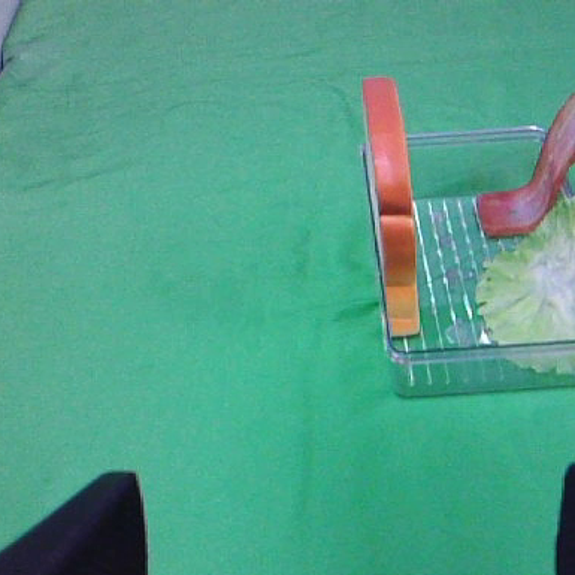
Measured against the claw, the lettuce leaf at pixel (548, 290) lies right.
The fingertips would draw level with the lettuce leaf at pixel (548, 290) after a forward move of 344 mm.
